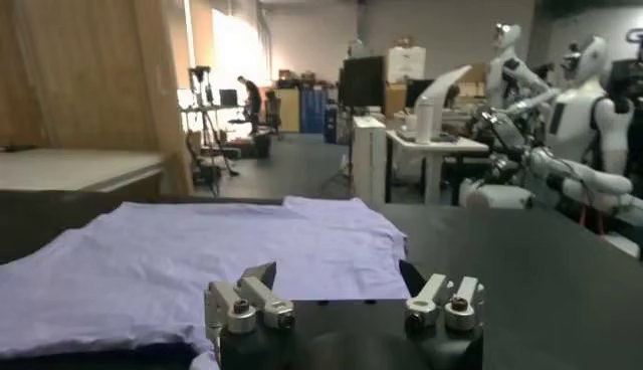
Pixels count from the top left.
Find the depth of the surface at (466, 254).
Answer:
approximately 37.3 cm
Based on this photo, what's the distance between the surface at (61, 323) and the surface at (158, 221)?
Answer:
approximately 17.0 cm
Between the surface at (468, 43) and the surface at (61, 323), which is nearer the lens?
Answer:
the surface at (61, 323)
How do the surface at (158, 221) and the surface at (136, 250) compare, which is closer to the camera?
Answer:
the surface at (136, 250)
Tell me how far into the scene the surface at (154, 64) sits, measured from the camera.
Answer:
approximately 113.7 cm
